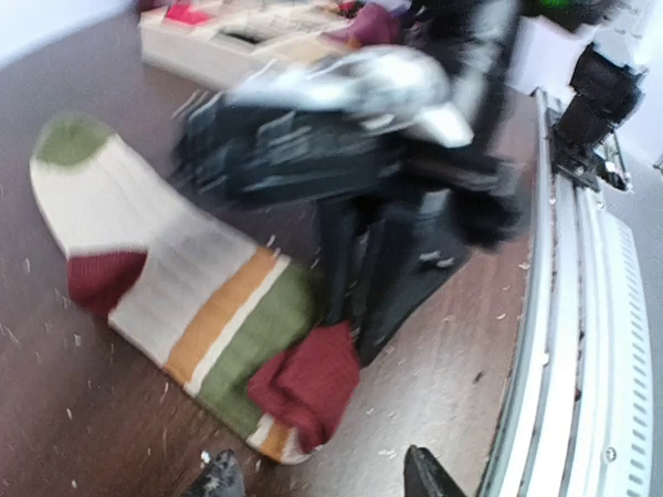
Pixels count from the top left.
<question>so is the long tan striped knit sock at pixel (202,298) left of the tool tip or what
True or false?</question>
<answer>True</answer>
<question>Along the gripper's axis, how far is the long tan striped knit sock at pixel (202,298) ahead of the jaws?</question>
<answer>10.3 centimetres forward.</answer>
